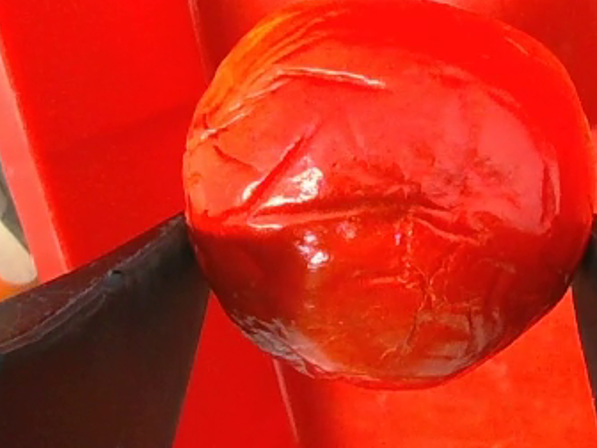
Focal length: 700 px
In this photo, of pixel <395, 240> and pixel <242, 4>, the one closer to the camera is pixel <395, 240>.
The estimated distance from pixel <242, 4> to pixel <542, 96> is 144 mm.
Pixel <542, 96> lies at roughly 110 mm from the camera.
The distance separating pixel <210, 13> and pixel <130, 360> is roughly 151 mm.
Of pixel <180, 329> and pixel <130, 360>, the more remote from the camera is pixel <180, 329>.
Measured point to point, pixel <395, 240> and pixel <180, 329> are 49 mm apart.
